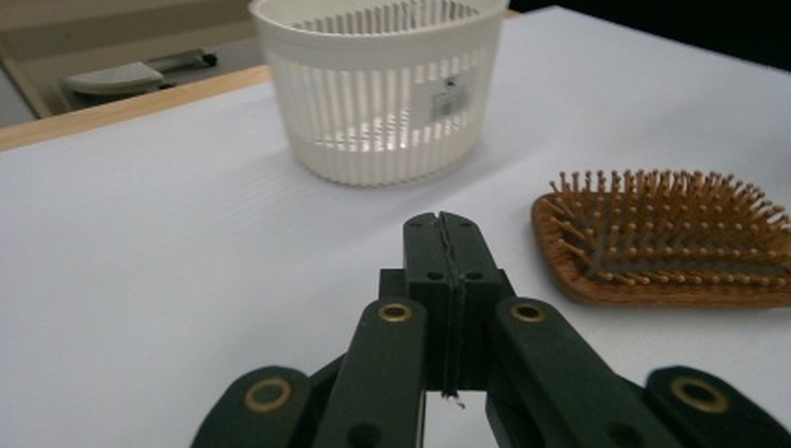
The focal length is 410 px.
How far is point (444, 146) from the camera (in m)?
0.269
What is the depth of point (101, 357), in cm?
18.4
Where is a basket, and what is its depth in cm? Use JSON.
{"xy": [377, 88], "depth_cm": 22.0}
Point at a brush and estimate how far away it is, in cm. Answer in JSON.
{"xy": [668, 239], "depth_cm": 20.6}
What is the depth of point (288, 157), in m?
0.302
